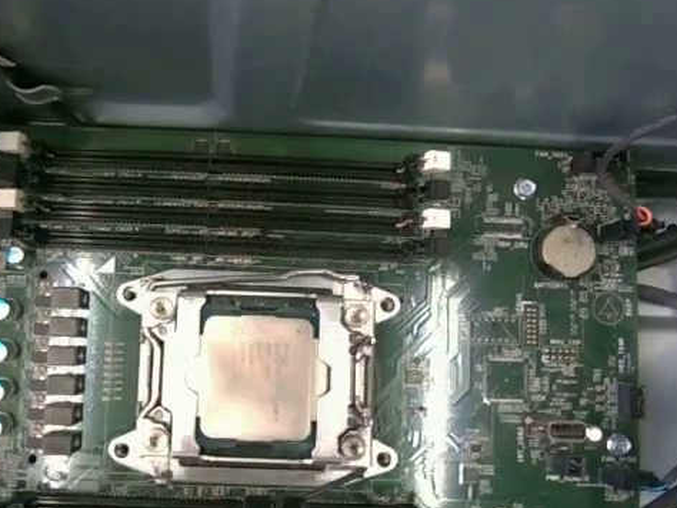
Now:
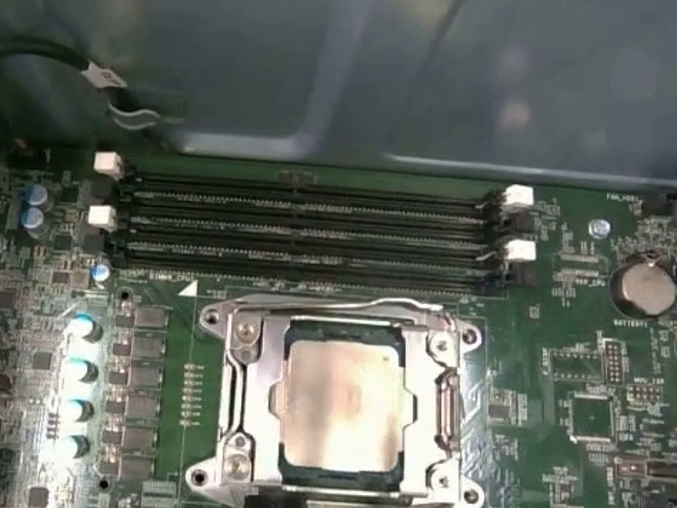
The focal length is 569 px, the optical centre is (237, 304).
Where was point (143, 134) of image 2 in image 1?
[52, 108]
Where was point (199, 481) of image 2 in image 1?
[121, 453]
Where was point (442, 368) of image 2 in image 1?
[356, 338]
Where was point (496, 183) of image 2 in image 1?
[421, 144]
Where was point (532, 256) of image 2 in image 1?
[446, 223]
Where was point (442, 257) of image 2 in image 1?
[361, 225]
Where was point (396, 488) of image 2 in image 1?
[309, 455]
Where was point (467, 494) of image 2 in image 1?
[381, 457]
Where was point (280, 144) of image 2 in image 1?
[194, 112]
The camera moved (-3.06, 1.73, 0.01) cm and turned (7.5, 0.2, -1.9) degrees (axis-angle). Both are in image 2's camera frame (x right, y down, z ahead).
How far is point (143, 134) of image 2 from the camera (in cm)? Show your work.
Same point in image 1: (52, 108)
Lens distortion: small
Without the rotation = (52, 108) rotated by (-7.5, -0.2, 1.9) degrees = (62, 182)
Parallax in x = 62 − 143 = -81 px
Pixels from centre = 62 − 237 = -175 px
Depth = (focal length × move right − pixels from centre × move ahead) ÷ parallax = (569 × (-3.06) − (-175) × 0.01) ÷ (-81) = (-1741.14 − (-1.75)) ÷ (-81) = -1739.39 ÷ (-81) = 21.5 cm
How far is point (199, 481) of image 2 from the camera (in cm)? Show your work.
Same point in image 1: (121, 453)
Lens distortion: small
Without the rotation = (121, 453) rotated by (-7.5, -0.2, 1.9) degrees = (107, 532)
Parallax in x = 107 − 199 = -92 px
Pixels from centre = 107 − 237 = -130 px
Depth = (focal length × move right − pixels from centre × move ahead) ÷ parallax = (569 × (-3.06) − (-130) × 0.01) ÷ (-92) = (-1741.14 − (-1.3)) ÷ (-92) = -1739.84 ÷ (-92) = 18.9 cm
